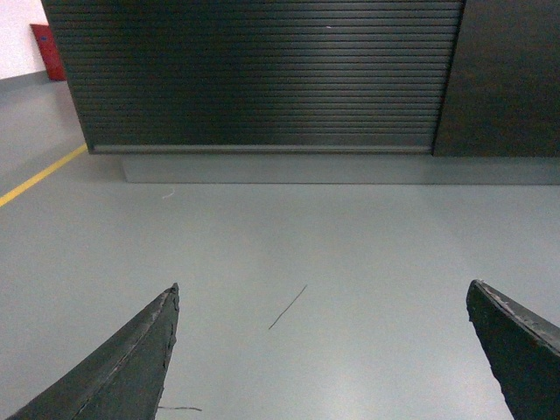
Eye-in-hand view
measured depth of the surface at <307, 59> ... 1.17 metres
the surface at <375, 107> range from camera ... 1.24 metres
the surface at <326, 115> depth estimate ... 1.26 metres
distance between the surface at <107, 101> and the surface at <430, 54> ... 1.14 metres
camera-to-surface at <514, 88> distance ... 1.18 metres
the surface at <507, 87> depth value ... 1.18 metres
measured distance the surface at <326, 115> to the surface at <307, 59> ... 0.20 metres
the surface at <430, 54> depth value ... 1.15 metres
